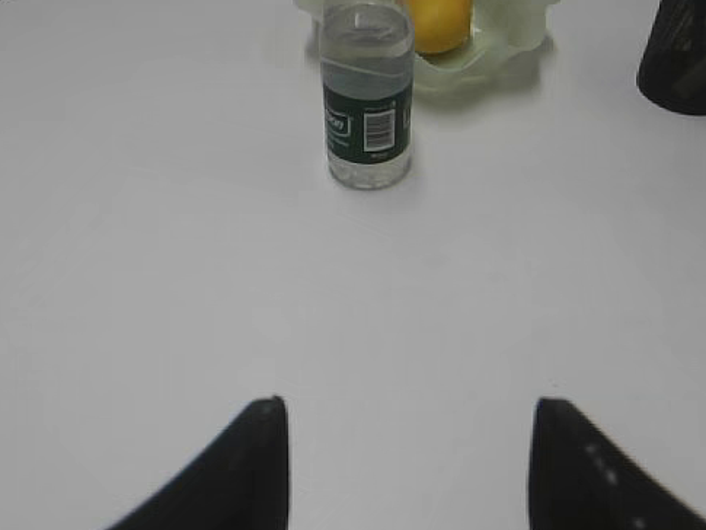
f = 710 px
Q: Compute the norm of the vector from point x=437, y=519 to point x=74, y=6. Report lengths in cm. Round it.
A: Estimated: 56 centimeters.
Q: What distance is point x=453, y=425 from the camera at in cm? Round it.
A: That's 38 centimeters.
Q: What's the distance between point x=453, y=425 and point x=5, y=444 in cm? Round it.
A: Looks like 23 centimeters.
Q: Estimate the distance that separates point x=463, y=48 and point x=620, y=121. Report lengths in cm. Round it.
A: 15 centimeters
